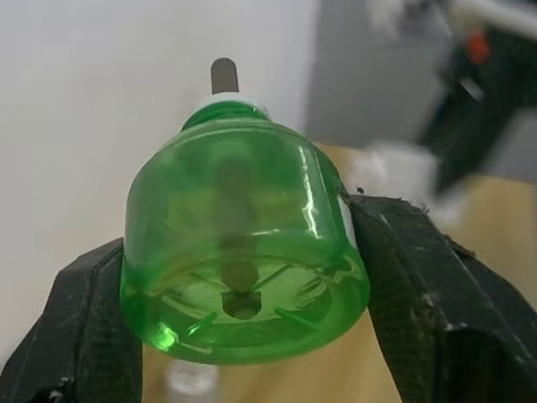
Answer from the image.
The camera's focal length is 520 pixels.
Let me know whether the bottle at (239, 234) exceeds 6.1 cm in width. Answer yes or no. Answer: No
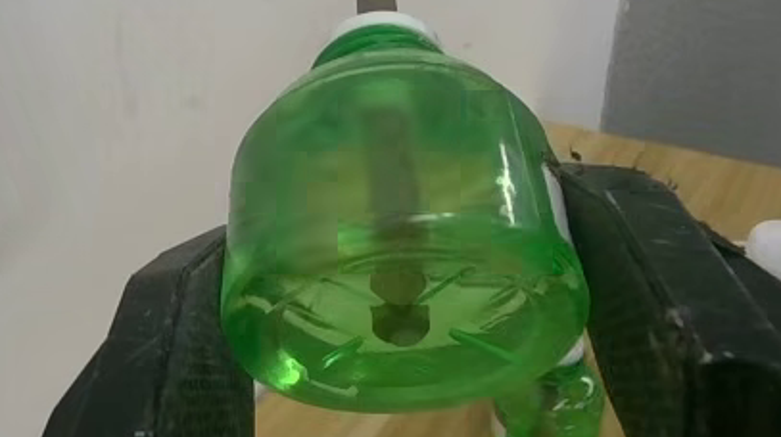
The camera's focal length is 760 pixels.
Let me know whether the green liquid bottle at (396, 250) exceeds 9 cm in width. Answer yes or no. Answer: No
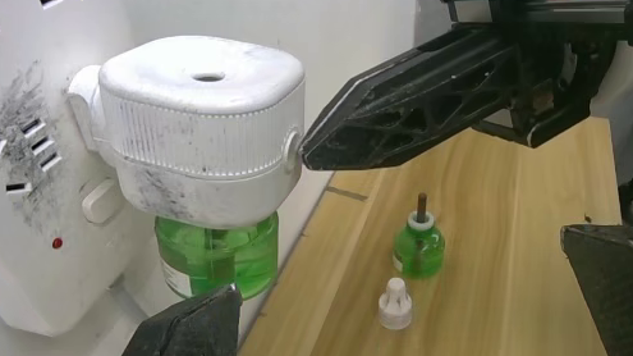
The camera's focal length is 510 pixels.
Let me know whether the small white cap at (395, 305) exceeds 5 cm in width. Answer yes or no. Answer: No
